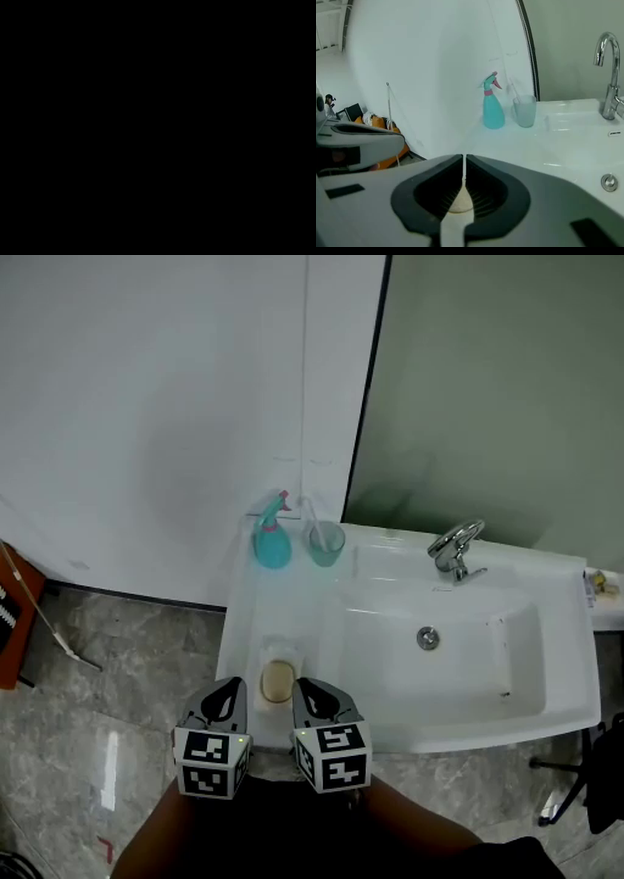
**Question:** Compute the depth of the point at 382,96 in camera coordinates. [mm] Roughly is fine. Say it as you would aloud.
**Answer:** One thousand one hundred twenty-seven millimetres

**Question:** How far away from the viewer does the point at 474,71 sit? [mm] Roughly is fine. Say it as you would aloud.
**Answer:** Four hundred thirty-eight millimetres

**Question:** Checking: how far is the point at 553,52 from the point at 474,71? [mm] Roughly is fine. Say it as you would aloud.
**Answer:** Three hundred seventy-eight millimetres

